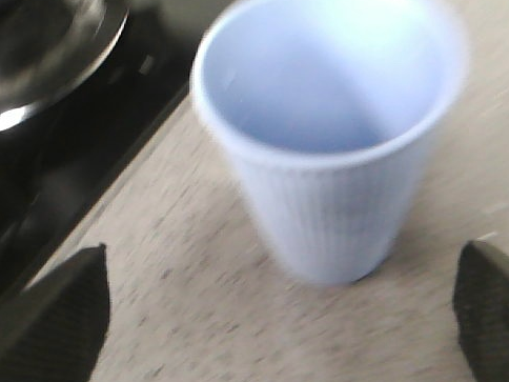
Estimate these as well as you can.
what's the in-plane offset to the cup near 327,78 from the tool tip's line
right: 1.7 centimetres, then up: 2.2 centimetres

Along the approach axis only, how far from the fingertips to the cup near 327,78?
10.5 centimetres

